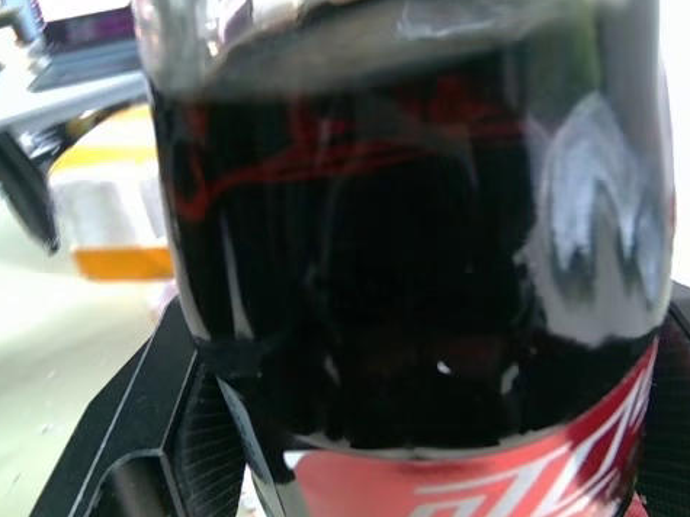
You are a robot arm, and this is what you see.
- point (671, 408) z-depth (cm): 7
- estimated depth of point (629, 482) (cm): 7
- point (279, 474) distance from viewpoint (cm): 6
